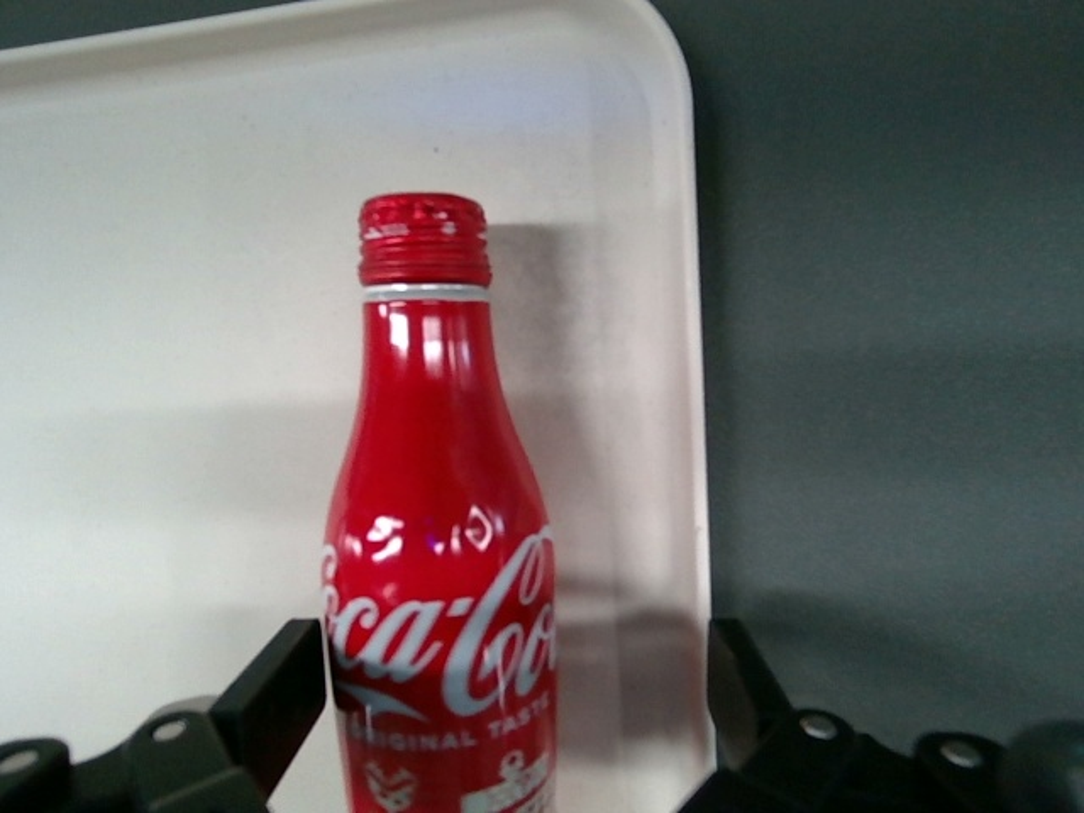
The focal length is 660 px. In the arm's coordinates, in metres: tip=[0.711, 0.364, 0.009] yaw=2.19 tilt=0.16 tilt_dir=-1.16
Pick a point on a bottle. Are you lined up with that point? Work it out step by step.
Bottle: at (437, 551)
Going straight down, the gripper lands at: (508, 631)
Error right in the image ≈ -0.007 m
Error up in the image ≈ 0.028 m
Image right, in the arm's axes = (cos(yaw), sin(yaw)) = (cos(2.19), sin(2.19)) = (-0.580, 0.814)
Image up, in the arm's axes = (-sin(yaw), cos(yaw)) = (-0.814, -0.580)
Move = error right × image right + error up × image up = -0.007 × (-0.580, 0.814) + 0.028 × (-0.814, -0.580) = (-0.019, -0.022) m
Goal = tip + move = (0.711, 0.364) + (-0.019, -0.022) = (0.692, 0.342) m
Distance to move = √((-0.019)² + (-0.022)²) = 0.029 m
Lined up (within 0.02 m)? 0.029 ≥ 0.02, so no
